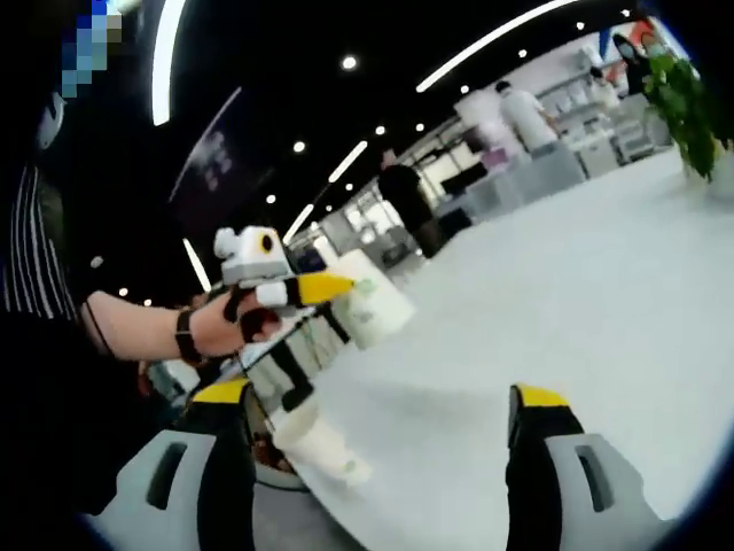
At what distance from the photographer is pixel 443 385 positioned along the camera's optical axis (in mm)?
321

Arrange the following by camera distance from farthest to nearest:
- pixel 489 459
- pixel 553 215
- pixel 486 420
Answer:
pixel 553 215 → pixel 486 420 → pixel 489 459

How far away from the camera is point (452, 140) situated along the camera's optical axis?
4.874 meters

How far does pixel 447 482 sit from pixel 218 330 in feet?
1.015

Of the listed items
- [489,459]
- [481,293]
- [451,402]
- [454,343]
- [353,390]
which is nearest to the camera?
[489,459]

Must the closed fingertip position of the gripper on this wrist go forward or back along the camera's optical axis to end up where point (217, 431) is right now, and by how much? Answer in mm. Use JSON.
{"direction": "back", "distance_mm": 68}

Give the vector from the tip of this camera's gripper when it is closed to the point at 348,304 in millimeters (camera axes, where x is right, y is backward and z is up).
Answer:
(-40, -96, 32)

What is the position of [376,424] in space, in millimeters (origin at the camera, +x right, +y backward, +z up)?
(-4, -318, -215)

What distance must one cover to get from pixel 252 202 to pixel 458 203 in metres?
4.063

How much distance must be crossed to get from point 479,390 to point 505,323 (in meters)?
0.141

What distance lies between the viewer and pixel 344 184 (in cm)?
515.5

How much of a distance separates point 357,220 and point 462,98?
11.931 feet

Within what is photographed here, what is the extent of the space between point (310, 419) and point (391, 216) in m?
5.366

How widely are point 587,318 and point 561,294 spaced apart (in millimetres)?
88

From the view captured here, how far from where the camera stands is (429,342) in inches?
18.00

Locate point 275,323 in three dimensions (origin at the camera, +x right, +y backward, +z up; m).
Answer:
(-0.138, -0.300, -0.058)

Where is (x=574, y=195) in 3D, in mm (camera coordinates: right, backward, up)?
(715, -645, 310)

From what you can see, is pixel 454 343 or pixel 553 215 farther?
pixel 553 215

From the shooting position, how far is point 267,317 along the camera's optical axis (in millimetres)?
295

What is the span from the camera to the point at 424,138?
5027mm

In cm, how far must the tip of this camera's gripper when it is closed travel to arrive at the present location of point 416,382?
26.4

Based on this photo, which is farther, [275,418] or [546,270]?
[275,418]

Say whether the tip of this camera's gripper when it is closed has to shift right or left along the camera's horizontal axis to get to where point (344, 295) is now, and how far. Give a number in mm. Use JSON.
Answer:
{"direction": "left", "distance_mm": 43}

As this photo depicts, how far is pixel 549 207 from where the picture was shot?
0.713 m

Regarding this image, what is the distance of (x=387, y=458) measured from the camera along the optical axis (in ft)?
0.794

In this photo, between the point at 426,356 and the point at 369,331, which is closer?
the point at 369,331

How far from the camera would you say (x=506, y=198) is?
3.287 feet
